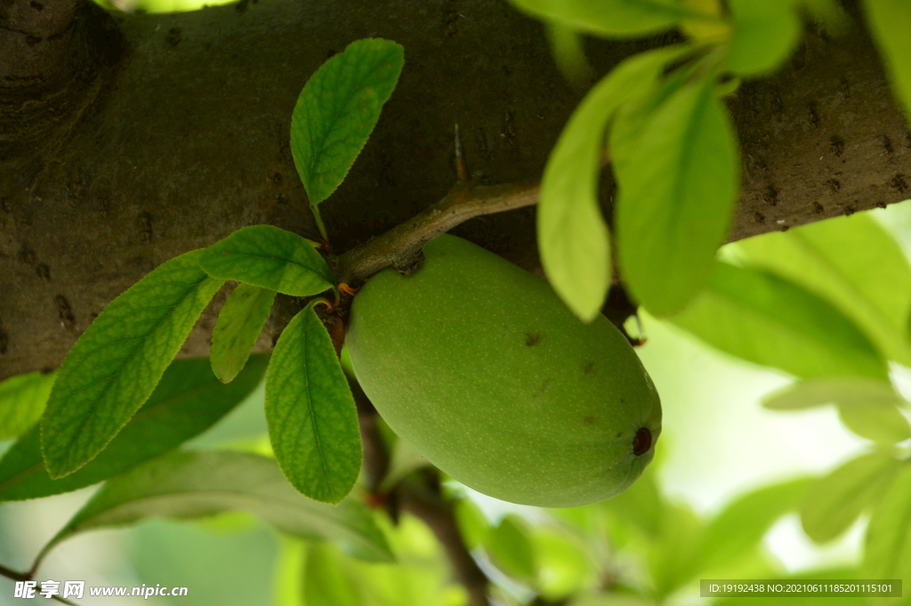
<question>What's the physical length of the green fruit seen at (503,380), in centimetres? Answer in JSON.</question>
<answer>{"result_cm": 8.1}</answer>
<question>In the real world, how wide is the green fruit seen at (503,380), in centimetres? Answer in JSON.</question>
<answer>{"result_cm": 5.0}</answer>
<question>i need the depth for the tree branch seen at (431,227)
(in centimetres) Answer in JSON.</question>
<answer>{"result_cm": 21.7}</answer>
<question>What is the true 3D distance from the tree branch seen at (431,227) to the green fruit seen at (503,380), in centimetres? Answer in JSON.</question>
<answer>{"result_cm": 4.1}</answer>
